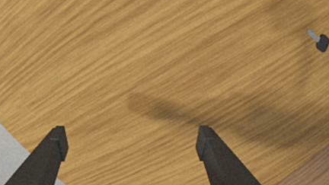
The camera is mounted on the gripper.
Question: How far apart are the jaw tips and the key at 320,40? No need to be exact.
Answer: 215 millimetres

